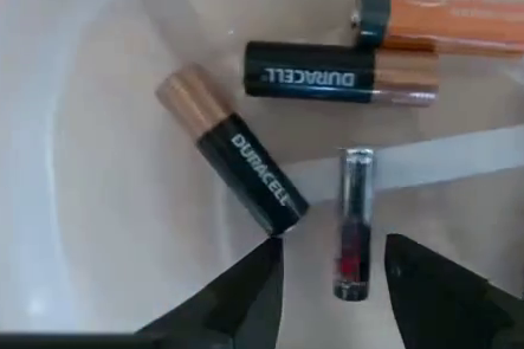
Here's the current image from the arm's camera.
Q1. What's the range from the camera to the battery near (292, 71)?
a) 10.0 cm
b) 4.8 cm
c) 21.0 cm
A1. a

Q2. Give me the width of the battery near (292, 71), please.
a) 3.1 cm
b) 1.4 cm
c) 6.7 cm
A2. b

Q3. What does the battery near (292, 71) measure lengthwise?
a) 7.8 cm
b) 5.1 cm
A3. b

